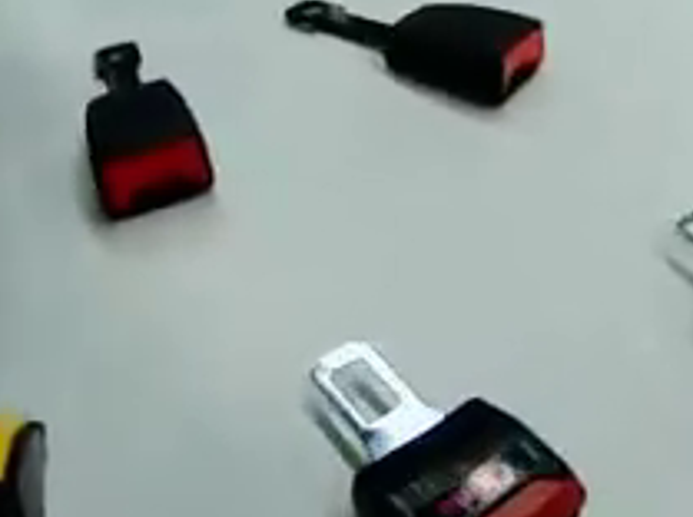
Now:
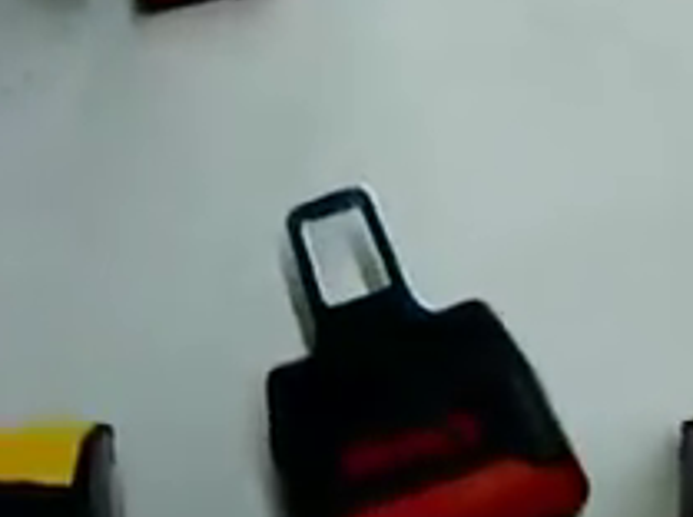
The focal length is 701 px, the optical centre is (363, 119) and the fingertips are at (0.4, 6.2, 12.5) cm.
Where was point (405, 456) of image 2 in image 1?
[466, 499]
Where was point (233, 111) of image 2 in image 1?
[218, 301]
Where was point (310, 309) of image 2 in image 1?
[350, 432]
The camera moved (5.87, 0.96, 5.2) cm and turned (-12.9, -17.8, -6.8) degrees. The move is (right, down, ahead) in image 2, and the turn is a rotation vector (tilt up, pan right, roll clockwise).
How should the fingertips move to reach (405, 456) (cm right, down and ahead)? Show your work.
In image 1: (466, 499)
Lens distortion: significant, but it mostly cancels in the depth
With the camera's turn undone = (466, 499) rotated by (12.9, 17.8, 6.8) degrees = (647, 358)
Parallax in x = 647 - 405 = 242 px
Pixels from centre = 647 - 363 = 284 px
Depth = (focal length * move right - pixels from centre * move ahead) / parallax = (701 * 5.87 - 284 * 5.2) / 242 = (4114.87 - 1476.8) / 242 = 2638.07 / 242 = 10.9 cm
Right of the camera: about 0.7 cm
Down from the camera: about 5.7 cm
Offset = (right, down, depth) - fingertips = (0.7, 5.7, 10.9) - (0.4, 6.2, 12.5) = (0.3, -0.5, -1.6) cm
Between the fingers? yes
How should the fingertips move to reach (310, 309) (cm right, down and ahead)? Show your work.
In image 1: (350, 432)
Lens distortion: significant, but it mostly cancels in the depth
With the camera's turn undone = (350, 432) rotated by (12.9, 17.8, 6.8) degrees = (540, 273)
Parallax in x = 540 - 310 = 230 px
Pixels from centre = 540 - 363 = 177 px
Depth = (focal length * move right - pixels from centre * move ahead) / parallax = (701 * 5.87 - 177 * 5.2) / 230 = (4114.87 - 920.4) / 230 = 3194.47 / 230 = 13.9 cm
Right of the camera = (x - centre x) * depth / focal length = (310 - 363) * 13.9 / 701 = -1.1 cm
Down from the camera = (y - centre y) * depth / focal length = (309 - 119) * 13.9 / 701 = 3.8 cm
Offset = (right, down, depth) - fingertips = (-1.1, 3.8, 13.9) - (0.4, 6.2, 12.5) = (-1.5, -2.4, 1.4) cm
Between the fingers? no
